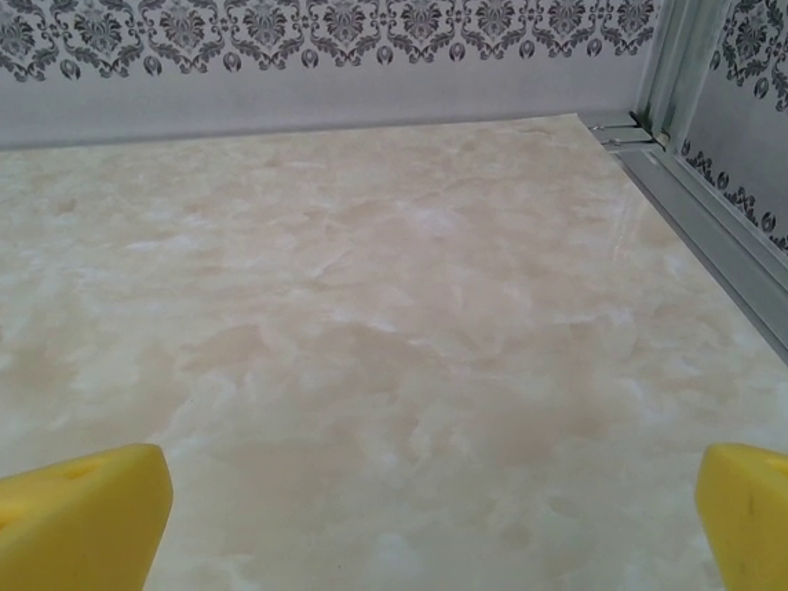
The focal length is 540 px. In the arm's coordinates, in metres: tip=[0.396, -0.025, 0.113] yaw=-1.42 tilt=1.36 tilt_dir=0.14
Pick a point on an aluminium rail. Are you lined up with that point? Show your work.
Aluminium rail: at (743, 267)
Where the gripper would land if lowered vertically: below the picture
Error right in the picture: about 0.201 m
Error up in the picture: about 0.213 m
Picture right, in the arm's axes = (cos(yaw), sin(yaw)) = (cos(-1.42), sin(-1.42)) = (0.150, -0.989)
Picture up, in the arm's axes = (-sin(yaw), cos(yaw)) = (0.989, 0.150)
Move = error right * picture right + error up * picture up = 0.201 * (0.150, -0.989) + 0.213 * (0.989, 0.150) = (0.241, -0.167) m
Target = tip + move = (0.396, -0.025) + (0.241, -0.167) = (0.637, -0.192) m
Distance to move = sqrt(0.241^2 + (-0.167)^2) = 0.293 m
Lined up (within 0.02 m)? 0.293 >= 0.02, so no
